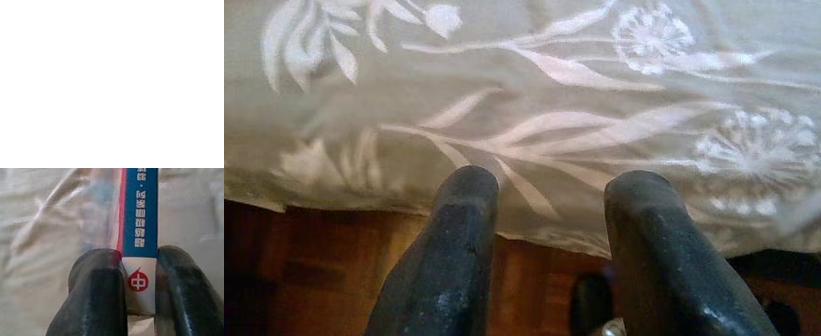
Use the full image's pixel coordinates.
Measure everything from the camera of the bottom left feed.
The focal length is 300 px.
What is the distance between the camera and the spot at pixel (209, 290)? -> It's 70 mm away.
Would the spot at pixel (63, 222) be more than 300 mm from the camera in this shot? -> yes
Camera-to-spot at pixel (23, 236) range? -> Roughly 386 mm.
Estimate how far from the lens the spot at pixel (105, 318) is. -> The camera is 62 mm from the spot at pixel (105, 318).
Quick one: depth of the spot at pixel (57, 193)? -> Roughly 419 mm from the viewpoint.
Farther one, the spot at pixel (97, 252) or the spot at pixel (204, 234)? -> The spot at pixel (204, 234), I'd say.
